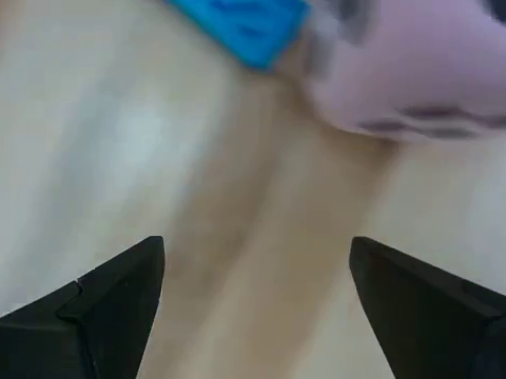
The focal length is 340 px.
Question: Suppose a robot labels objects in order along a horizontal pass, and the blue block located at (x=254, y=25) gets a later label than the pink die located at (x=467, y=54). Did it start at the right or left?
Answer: Right.

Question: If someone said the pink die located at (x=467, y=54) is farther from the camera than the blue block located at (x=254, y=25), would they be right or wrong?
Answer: Wrong.

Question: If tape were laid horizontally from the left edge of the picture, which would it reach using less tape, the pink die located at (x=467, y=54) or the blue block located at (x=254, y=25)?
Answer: The blue block.

